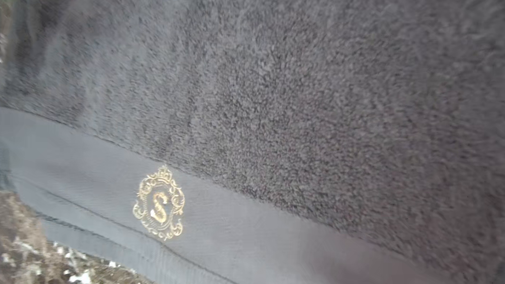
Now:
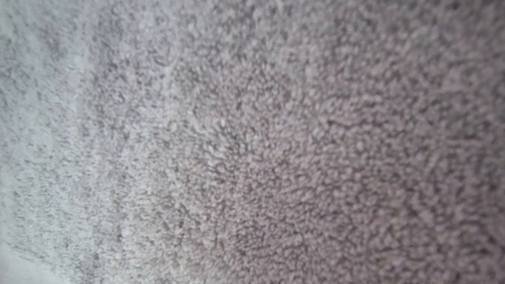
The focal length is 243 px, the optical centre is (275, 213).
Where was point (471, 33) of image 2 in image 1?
out of view
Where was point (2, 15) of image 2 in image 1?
out of view
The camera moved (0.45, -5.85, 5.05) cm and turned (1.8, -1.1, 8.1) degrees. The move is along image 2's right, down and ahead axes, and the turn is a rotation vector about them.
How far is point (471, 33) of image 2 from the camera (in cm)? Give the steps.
Same point in image 1: out of view, so can't triangulate
Depth by eye ≈ 5.6 cm
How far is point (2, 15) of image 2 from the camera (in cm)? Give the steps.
Same point in image 1: out of view, so can't triangulate
Depth by eye ≈ 10.7 cm
